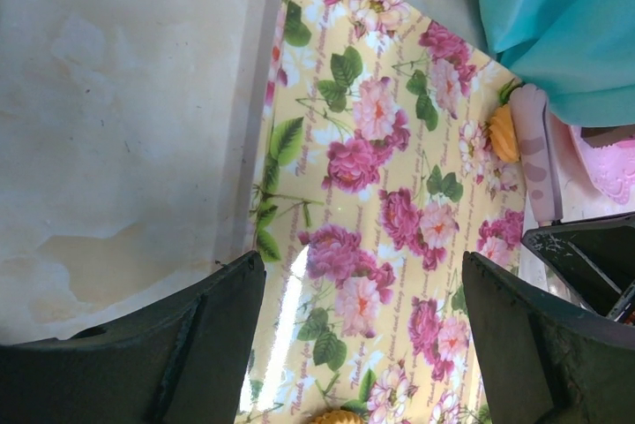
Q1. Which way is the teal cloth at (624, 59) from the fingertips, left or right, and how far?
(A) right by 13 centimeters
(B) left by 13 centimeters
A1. (A)

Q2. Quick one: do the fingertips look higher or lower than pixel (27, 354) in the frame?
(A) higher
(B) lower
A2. (A)

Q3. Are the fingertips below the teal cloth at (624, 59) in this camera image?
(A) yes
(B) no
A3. (A)

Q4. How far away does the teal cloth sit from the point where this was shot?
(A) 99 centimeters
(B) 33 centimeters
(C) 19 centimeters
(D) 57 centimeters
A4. (C)

